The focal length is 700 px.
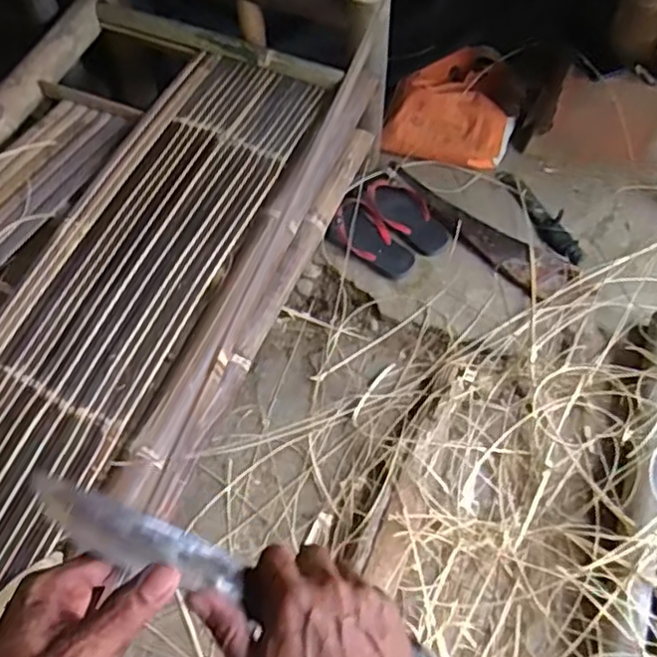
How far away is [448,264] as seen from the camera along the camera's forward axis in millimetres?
1447

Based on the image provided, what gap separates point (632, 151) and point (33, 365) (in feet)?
4.028

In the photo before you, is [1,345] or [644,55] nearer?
[1,345]

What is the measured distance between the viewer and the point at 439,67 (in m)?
1.520

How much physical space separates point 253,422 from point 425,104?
77.3 centimetres

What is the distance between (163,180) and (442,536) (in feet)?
2.578

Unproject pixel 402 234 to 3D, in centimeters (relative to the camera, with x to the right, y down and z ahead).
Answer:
(15.5, -19.7, 146.8)

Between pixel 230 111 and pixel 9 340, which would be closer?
pixel 9 340

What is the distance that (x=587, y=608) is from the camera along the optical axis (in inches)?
44.48

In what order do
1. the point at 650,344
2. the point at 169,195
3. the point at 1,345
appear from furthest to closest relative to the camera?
the point at 650,344
the point at 169,195
the point at 1,345

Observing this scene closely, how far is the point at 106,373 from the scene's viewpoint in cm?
106.8

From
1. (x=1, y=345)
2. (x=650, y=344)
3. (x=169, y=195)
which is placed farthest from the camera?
(x=650, y=344)

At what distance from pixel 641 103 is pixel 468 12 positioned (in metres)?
0.397

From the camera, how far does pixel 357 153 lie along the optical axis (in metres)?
1.405

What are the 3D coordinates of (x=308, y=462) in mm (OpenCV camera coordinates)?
(-38, 251, 1318)

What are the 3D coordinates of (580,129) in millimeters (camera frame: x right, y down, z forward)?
(516, -406, 1436)

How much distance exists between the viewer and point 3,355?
1.078m

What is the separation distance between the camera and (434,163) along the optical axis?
1.522m

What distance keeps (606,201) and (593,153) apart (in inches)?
4.15

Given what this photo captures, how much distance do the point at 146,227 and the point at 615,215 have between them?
96.8 cm

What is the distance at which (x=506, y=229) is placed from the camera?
1.468 metres

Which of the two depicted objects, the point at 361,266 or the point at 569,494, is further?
the point at 361,266

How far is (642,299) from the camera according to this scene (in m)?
1.377
